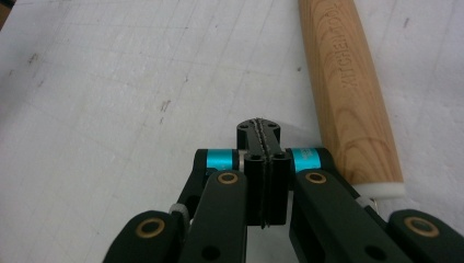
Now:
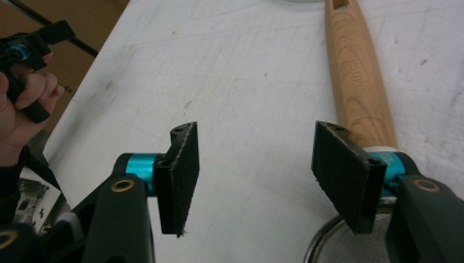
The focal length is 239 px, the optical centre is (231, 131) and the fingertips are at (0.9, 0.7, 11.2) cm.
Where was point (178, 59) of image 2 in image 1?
[141, 29]
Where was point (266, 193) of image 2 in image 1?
out of view
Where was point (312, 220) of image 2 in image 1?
out of view
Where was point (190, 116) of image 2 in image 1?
[172, 126]
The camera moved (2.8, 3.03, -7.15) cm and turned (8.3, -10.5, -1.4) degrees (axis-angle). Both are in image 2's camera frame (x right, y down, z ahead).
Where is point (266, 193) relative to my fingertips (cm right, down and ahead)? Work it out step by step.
Match in image 1: out of view, so can't triangulate
Depth by eye ~ 13.9 cm
Right of the camera = (x - centre x) * depth / focal length = (266 - 231) * 13.9 / 239 = 2.0 cm
Down from the camera = (y - centre y) * depth / focal length = (193 - 131) * 13.9 / 239 = 3.6 cm
Offset = (right, down, depth) - fingertips = (2.0, 3.6, 13.9) - (0.9, 0.7, 11.2) = (1.1, 2.9, 2.7) cm
Between the fingers? no
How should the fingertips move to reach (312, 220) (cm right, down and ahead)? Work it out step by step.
Match in image 1: out of view, so can't triangulate
Depth by eye ~ 11.8 cm
Right of the camera = (x - centre x) * depth / focal length = (312 - 231) * 11.8 / 239 = 4.0 cm
Down from the camera = (y - centre y) * depth / focal length = (220 - 131) * 11.8 / 239 = 4.4 cm
Offset = (right, down, depth) - fingertips = (4.0, 4.4, 11.8) - (0.9, 0.7, 11.2) = (3.1, 3.7, 0.6) cm
Between the fingers? no
